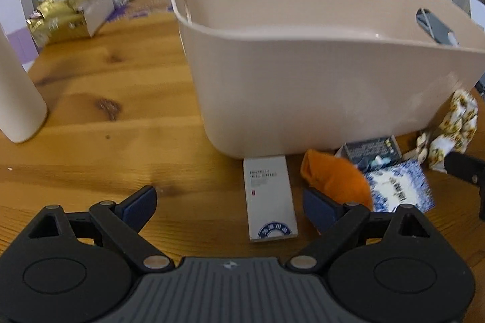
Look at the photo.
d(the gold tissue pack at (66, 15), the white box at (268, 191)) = 15 in
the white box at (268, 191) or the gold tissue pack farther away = the gold tissue pack
